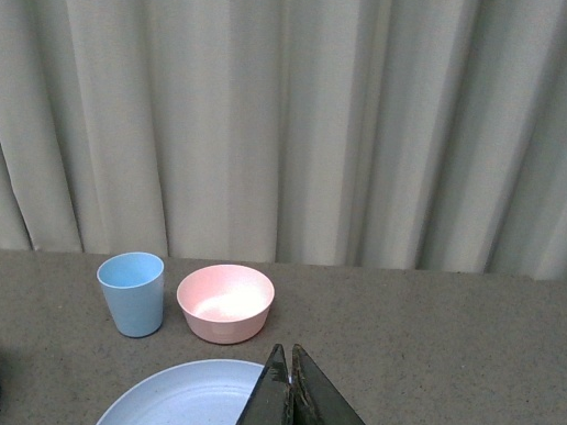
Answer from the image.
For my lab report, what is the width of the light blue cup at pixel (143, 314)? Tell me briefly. I'd say 68 mm.
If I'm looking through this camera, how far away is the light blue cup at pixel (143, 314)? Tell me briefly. 521 mm from the camera.
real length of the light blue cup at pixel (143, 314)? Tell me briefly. I'd say 106 mm.
